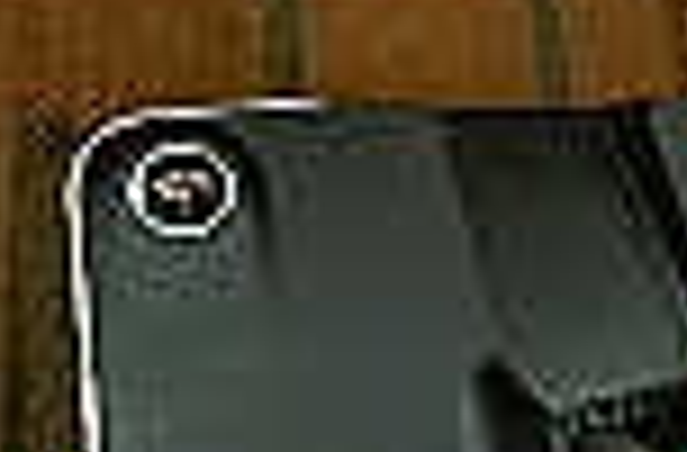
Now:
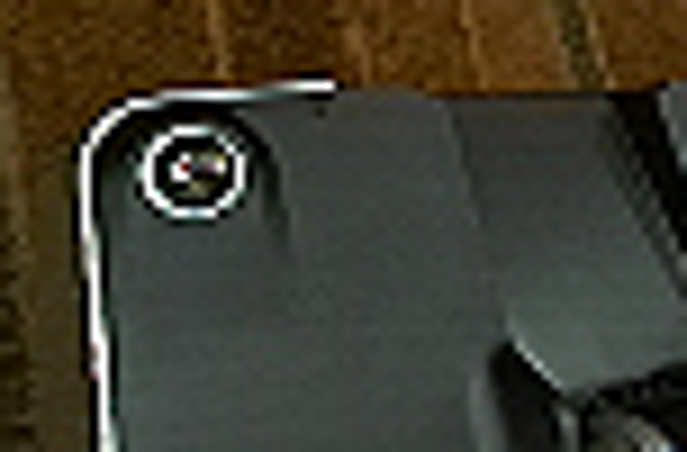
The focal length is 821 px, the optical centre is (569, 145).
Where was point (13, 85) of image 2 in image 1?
hidden
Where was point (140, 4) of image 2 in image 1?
hidden
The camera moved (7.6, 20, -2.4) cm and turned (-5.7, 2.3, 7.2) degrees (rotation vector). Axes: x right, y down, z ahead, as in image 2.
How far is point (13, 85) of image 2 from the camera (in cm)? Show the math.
In image 1: hidden, so can't triangulate
Depth by eye ≈ 68.3 cm
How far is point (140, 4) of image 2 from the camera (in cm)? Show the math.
In image 1: hidden, so can't triangulate
Depth by eye ≈ 76.2 cm
